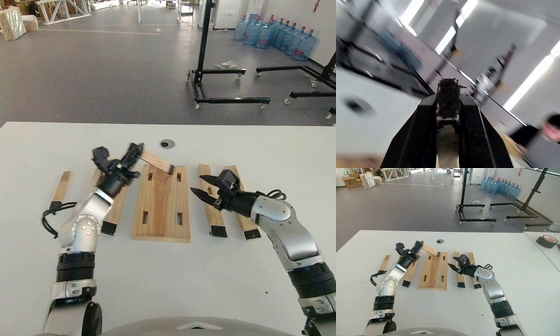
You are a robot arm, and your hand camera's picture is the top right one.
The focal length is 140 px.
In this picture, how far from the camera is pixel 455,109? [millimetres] 68mm
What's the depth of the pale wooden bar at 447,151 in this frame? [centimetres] 7.6cm
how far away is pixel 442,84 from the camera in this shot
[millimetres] 80mm
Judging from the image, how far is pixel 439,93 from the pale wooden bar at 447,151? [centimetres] 3.2cm
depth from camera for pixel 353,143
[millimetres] 219mm
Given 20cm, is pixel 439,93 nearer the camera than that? yes
